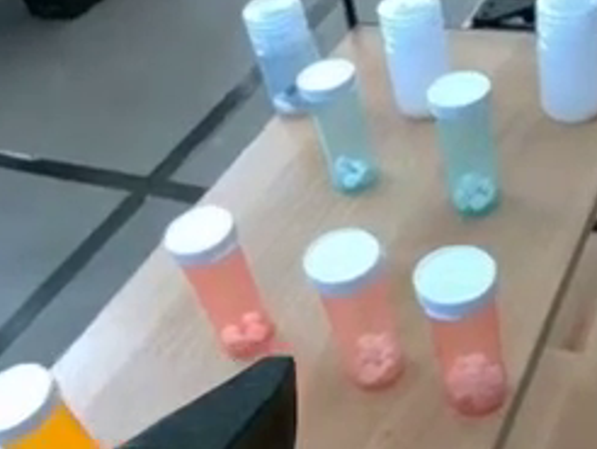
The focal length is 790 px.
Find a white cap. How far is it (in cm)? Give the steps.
Position in the image: (455, 270)
Opposite edges: (413, 282), (496, 282)
Size in pixels = 496 - 413 = 83 px
Physical size ≈ 2.6 cm
Depth = focal length × physical size / size in pixels = 790 × 2.6 / 83 = 24.7 cm
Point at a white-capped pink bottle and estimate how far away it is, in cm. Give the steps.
Position in the image: (343, 258)
Opposite edges: (327, 315), (389, 303)
Size in pixels = √((389 - 327)² + (315 - 303)²) = 63 px
Physical size ≈ 2.2 cm
Depth = focal length × physical size / size in pixels = 790 × 2.2 / 63 = 27.6 cm
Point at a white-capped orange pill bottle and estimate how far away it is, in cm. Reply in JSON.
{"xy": [25, 421], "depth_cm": 24.1}
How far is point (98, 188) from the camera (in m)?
2.301
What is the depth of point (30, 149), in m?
2.514
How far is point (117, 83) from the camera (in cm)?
274.4
